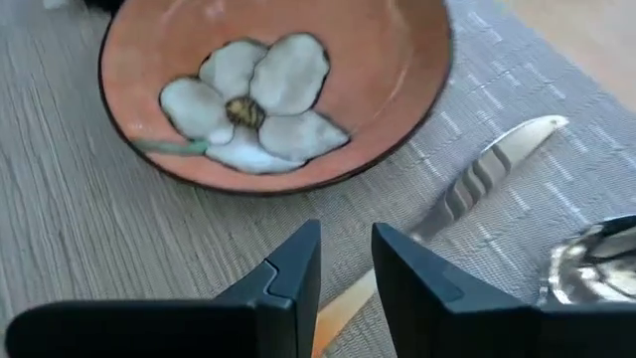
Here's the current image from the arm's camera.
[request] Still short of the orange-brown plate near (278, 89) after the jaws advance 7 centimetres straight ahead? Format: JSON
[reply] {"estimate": true}
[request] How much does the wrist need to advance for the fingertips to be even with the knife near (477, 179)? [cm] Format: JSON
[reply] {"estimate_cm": 7.5}
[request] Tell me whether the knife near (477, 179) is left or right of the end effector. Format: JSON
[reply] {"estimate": "right"}
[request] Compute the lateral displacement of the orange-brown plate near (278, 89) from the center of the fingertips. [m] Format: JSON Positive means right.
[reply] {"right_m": -0.035}
